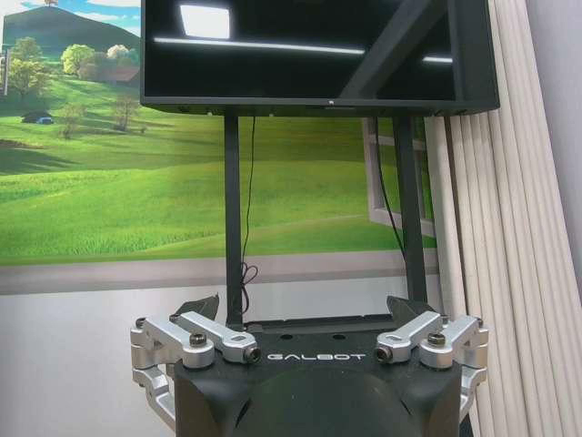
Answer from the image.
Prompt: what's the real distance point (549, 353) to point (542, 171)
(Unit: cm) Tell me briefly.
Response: I'd say 51.9cm.

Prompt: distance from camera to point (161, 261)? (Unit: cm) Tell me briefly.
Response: Somewhere near 107.9cm.

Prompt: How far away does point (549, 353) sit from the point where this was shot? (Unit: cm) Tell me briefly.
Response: Estimated at 97.0cm.

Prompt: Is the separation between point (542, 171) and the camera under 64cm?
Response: no

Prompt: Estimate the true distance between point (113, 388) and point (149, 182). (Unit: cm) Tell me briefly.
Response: Roughly 61.4cm.

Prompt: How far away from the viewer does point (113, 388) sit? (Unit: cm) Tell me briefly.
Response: I'd say 102.2cm.

